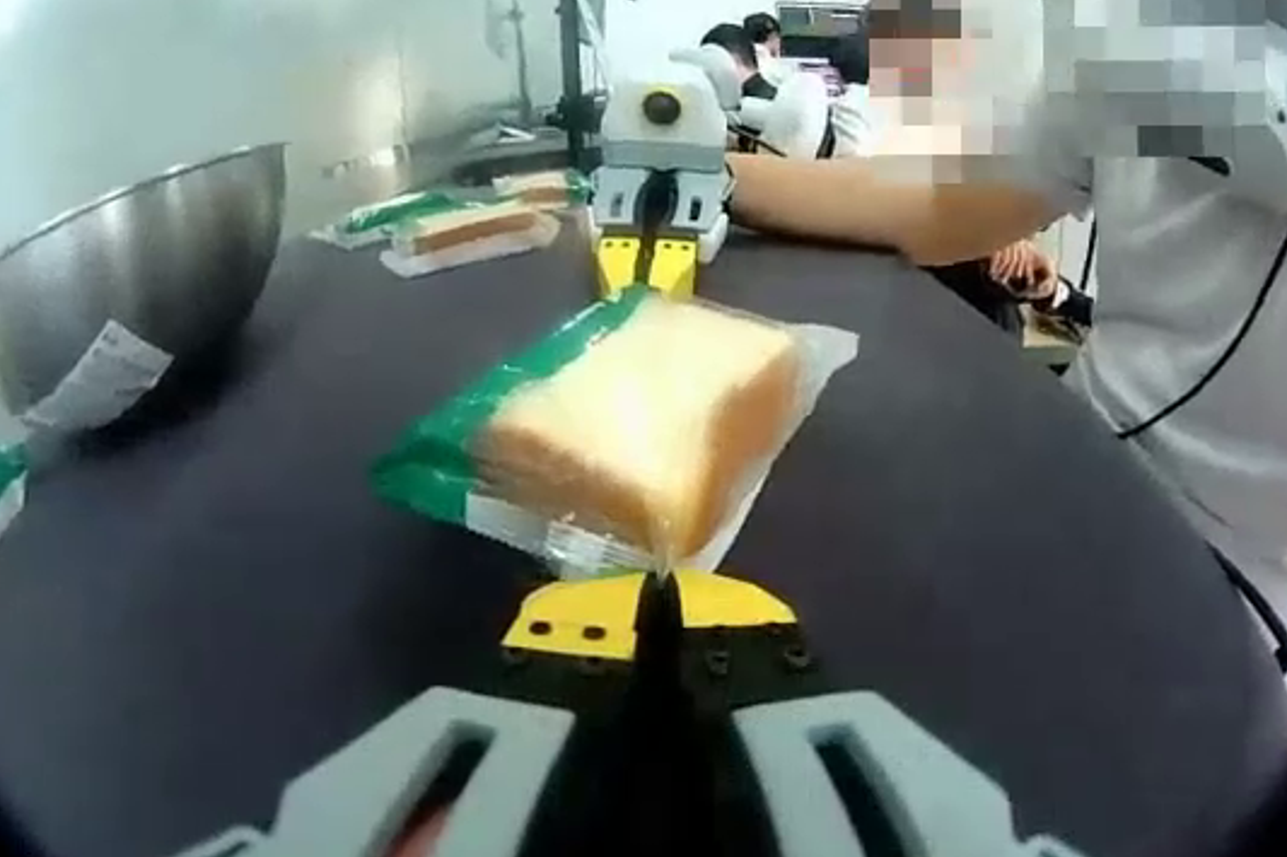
To fit around the bread located at [636, 442], the fingers should spread 6 centimetres.
From where the picture was taken, the bread located at [636, 442] is about 13 centimetres away.
